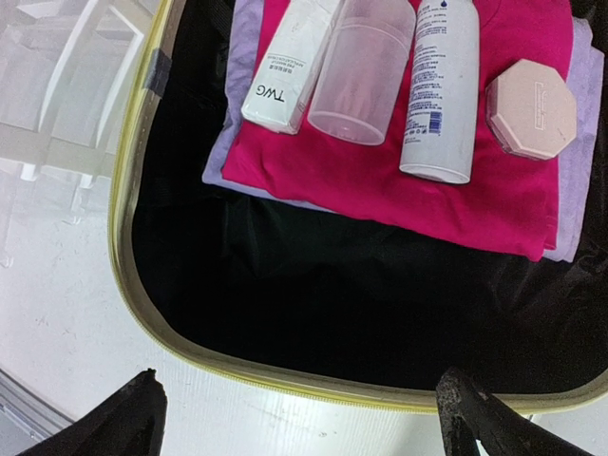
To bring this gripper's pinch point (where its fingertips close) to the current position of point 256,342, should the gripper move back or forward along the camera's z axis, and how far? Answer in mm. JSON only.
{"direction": "forward", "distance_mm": 124}

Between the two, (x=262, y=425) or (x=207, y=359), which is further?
(x=262, y=425)

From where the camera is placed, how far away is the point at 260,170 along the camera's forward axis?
207 millimetres

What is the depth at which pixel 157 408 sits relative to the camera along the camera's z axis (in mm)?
88

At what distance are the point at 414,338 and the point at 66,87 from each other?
328mm

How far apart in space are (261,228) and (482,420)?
233mm

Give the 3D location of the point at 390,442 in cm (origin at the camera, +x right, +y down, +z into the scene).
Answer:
(9.6, 22.0, 27.9)

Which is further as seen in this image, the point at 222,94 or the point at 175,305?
the point at 222,94

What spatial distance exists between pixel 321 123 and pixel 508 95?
122mm

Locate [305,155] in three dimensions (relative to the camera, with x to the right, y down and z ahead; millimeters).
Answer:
(5, -47, 205)

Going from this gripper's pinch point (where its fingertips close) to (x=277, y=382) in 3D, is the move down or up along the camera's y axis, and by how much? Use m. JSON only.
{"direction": "down", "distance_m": 0.040}

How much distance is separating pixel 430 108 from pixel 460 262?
0.150 m

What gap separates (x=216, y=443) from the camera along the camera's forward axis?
0.306 m

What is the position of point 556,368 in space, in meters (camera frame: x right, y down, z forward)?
(0.205, 0.110, 0.186)

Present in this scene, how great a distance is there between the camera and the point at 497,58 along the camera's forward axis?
179mm

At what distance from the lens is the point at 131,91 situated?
188 mm

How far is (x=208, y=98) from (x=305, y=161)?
0.125 m

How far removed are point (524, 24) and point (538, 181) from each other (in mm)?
118

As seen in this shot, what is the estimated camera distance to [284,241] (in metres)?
0.277

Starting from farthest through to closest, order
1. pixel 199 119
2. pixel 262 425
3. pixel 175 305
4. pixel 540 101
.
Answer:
pixel 262 425
pixel 199 119
pixel 175 305
pixel 540 101

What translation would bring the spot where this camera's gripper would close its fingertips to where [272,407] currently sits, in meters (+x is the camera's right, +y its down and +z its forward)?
(-0.026, 0.128, 0.202)

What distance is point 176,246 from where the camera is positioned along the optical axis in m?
0.236

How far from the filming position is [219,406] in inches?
11.97

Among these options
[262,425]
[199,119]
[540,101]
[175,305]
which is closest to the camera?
[540,101]

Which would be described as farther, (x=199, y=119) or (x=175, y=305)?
(x=199, y=119)

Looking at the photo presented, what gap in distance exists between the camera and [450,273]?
0.260 metres

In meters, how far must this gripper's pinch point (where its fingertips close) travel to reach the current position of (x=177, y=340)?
0.133
